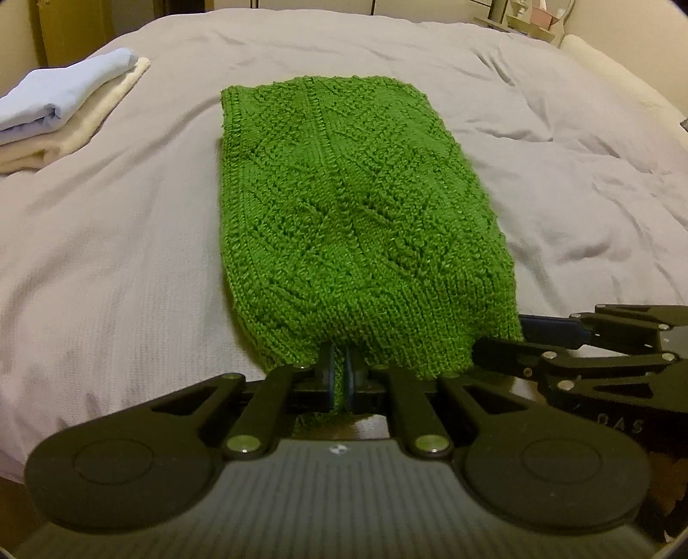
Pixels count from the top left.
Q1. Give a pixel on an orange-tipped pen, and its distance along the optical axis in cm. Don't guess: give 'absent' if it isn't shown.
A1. absent

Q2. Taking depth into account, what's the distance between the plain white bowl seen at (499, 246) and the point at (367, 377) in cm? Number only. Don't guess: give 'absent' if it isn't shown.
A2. absent

Q3. Taking depth into account, what's the distance between the point at (242, 32) and the point at (223, 81) in cm? Number only.
A3. 26.6

Q4. Can you tell how far the bed seen at (108, 259) is from the camera in cm? Number only. Don't guess: give 'absent' if it isn't shown.
A4. 18.0

Q5. Which would the camera see as farther away: the point at (406, 110) or the point at (461, 397)?
A5. point at (406, 110)

Q6. Where in the image can you see the green knitted garment? Don't guess: give 'absent' if it isn't shown.
A6. (345, 207)

